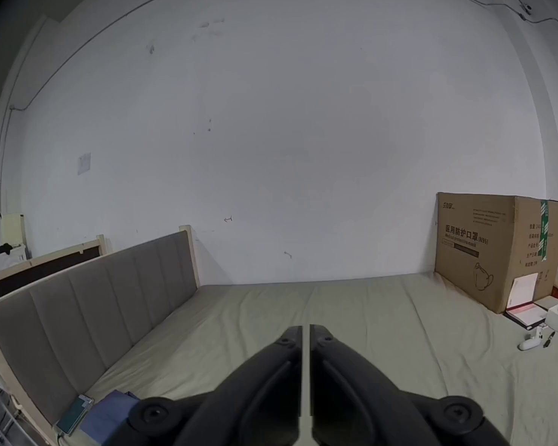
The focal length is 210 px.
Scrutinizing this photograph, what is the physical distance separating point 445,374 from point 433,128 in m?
1.271

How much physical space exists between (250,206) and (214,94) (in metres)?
0.747

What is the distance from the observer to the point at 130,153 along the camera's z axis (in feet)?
4.163

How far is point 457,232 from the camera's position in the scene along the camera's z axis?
34.04 inches

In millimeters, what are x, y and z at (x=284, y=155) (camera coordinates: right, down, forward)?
(23, -371, 1142)

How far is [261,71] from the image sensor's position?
109.6cm

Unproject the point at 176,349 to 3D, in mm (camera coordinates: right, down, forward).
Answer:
(-379, 439, 628)

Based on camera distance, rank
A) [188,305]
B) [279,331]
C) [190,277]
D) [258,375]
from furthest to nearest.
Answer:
[190,277] > [188,305] > [279,331] > [258,375]

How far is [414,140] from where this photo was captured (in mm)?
1021

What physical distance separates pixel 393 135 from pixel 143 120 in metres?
1.627

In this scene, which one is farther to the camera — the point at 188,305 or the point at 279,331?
the point at 188,305

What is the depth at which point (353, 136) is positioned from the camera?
1.077 meters

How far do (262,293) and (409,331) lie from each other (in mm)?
727

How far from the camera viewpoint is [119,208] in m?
1.318

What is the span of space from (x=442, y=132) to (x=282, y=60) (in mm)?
1059

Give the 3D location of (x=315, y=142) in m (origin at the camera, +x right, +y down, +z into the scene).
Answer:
(0.192, -0.444, 1.110)

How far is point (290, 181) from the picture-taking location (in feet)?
3.785

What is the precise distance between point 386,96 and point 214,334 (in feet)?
4.834

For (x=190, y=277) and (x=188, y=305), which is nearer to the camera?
(x=188, y=305)

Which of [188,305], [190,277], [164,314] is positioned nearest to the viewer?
[164,314]

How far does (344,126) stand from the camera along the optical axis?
107.5cm

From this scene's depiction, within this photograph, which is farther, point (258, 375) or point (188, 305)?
point (188, 305)

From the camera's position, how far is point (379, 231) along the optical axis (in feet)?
3.671
